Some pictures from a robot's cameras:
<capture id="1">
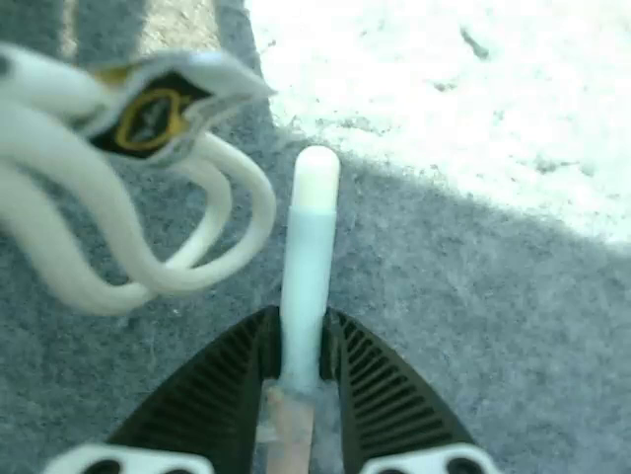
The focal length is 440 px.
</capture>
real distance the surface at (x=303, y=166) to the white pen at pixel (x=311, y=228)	0.7 in
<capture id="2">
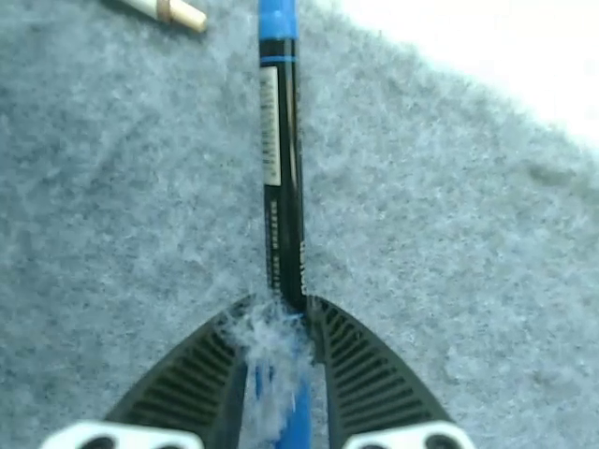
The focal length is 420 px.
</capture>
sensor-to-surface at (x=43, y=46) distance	5.3 in
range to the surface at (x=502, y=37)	5.6 in
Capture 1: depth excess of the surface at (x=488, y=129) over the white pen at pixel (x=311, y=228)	1.5 in
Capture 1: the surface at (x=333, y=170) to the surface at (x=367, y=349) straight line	1.9 in
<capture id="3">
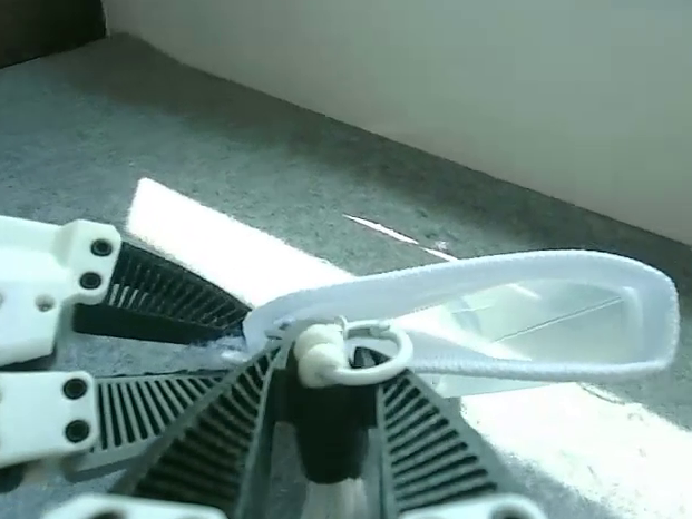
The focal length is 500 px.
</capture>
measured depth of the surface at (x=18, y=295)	5.0 in
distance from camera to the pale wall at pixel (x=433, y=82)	21.0 in
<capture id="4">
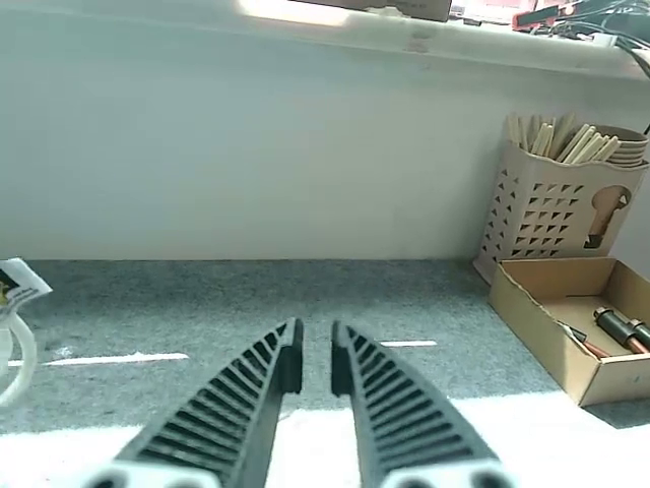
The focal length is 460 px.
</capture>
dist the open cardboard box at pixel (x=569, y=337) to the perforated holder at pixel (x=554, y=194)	6.4 in
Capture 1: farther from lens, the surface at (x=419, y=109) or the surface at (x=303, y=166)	the surface at (x=419, y=109)
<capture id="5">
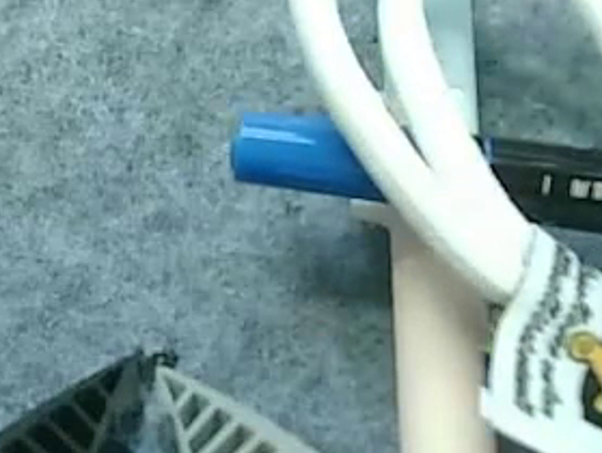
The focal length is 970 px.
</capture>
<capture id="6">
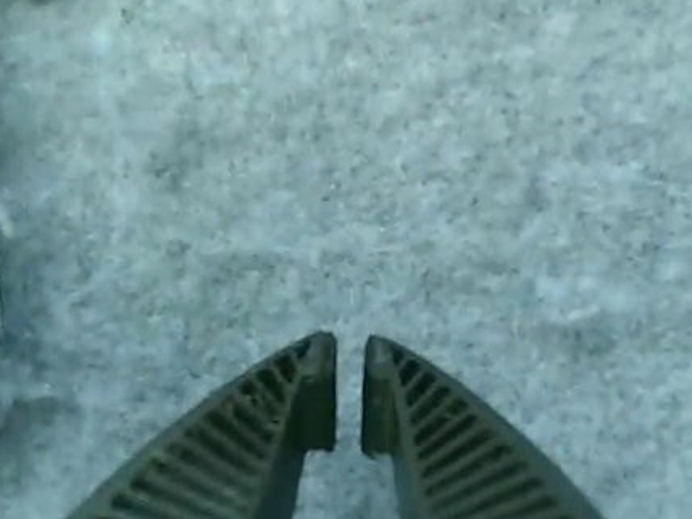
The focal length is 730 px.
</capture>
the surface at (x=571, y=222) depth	5.5 in
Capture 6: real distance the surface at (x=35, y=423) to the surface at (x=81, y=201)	1.7 in
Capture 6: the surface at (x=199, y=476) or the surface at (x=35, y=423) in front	the surface at (x=199, y=476)
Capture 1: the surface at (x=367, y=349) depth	4.4 in
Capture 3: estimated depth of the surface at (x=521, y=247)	18.2 in
